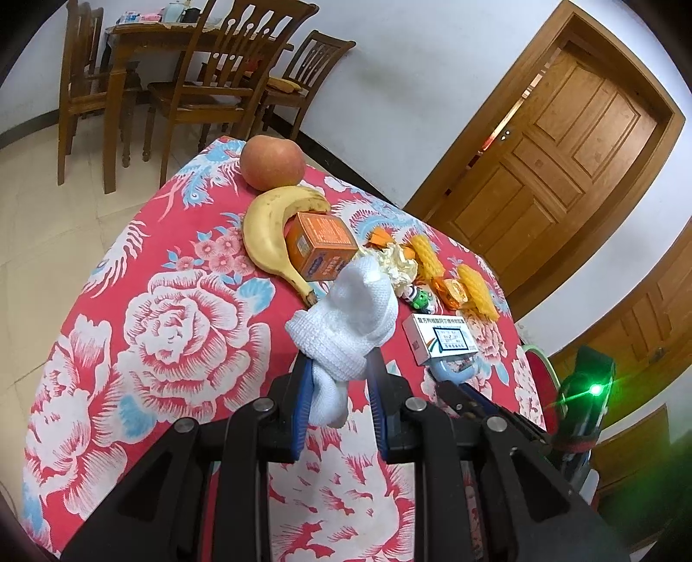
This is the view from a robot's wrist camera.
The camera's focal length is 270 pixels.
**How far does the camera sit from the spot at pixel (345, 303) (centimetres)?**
11.0 centimeters

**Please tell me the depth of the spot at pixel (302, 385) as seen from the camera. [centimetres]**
8.9 centimeters

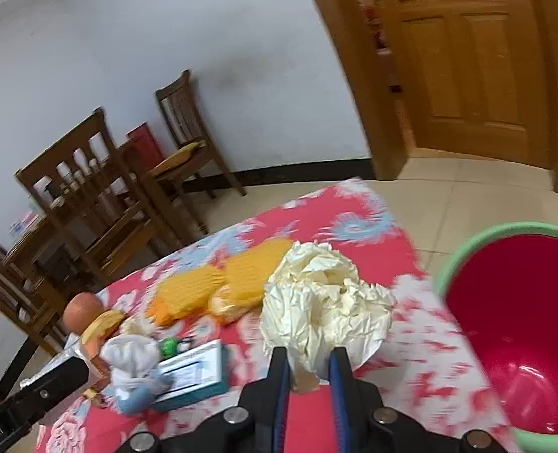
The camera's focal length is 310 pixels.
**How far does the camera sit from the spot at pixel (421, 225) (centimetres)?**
113.8 centimeters

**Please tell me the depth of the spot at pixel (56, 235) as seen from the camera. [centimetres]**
103.1 centimeters

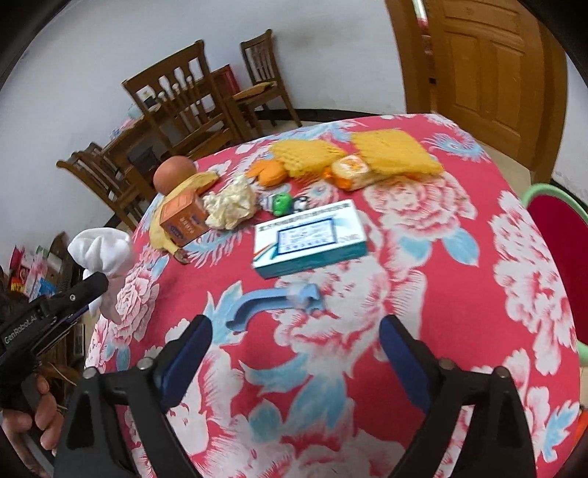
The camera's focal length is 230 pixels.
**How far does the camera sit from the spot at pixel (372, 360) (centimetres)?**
12.6 centimeters

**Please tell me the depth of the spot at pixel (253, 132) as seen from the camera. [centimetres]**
167.3 centimeters

